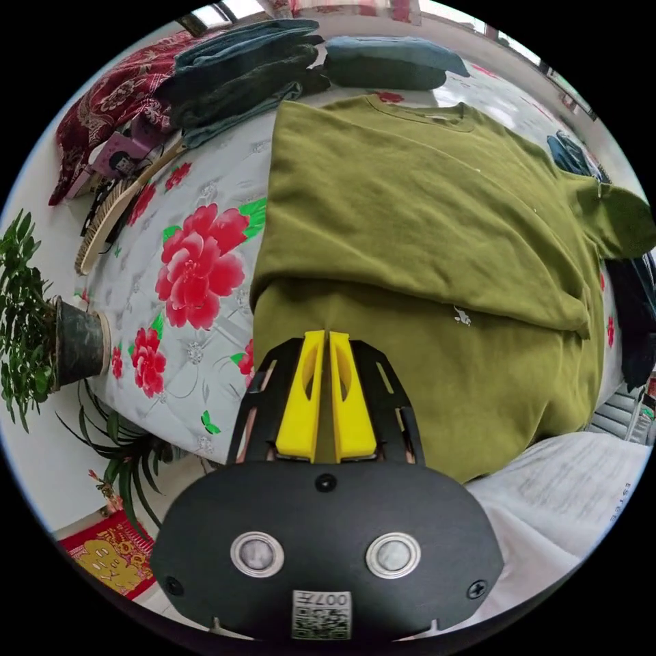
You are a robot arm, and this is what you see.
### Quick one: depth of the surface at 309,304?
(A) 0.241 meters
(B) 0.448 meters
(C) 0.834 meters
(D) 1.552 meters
A

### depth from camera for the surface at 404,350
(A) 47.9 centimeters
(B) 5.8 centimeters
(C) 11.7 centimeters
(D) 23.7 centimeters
D

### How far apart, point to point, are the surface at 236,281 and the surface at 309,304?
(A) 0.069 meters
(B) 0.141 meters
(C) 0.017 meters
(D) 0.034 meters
B

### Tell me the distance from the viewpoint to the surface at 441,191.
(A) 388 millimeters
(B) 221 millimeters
B

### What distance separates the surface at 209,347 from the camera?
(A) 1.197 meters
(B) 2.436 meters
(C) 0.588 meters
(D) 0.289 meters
D

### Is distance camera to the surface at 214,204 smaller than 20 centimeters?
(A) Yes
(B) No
B

